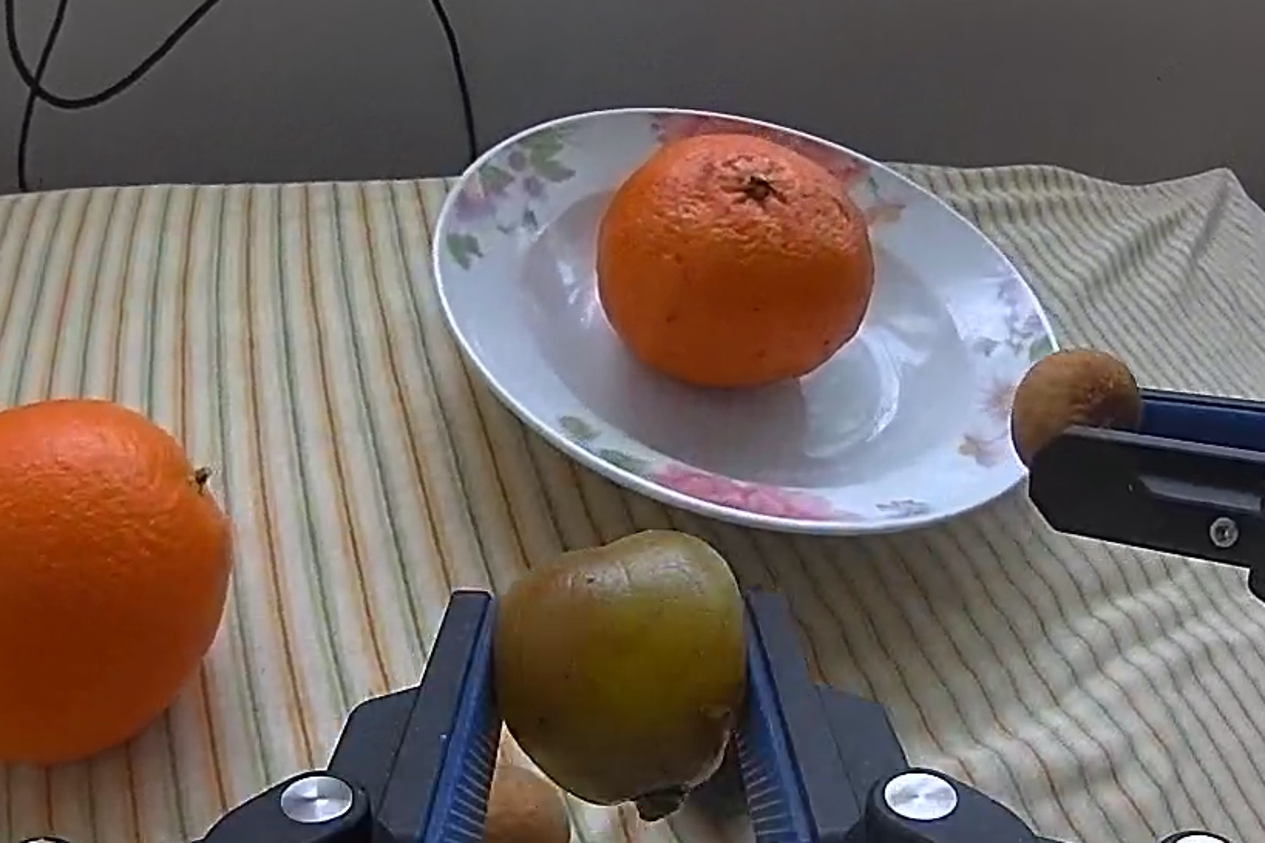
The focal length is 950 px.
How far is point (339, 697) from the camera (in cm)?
18.0
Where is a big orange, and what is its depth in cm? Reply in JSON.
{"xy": [734, 264], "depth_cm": 22.2}
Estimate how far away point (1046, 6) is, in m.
0.532
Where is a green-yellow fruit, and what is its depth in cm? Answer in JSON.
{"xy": [623, 647], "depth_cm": 10.2}
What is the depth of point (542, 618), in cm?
10.5
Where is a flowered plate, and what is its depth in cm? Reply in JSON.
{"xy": [888, 439], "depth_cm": 25.0}
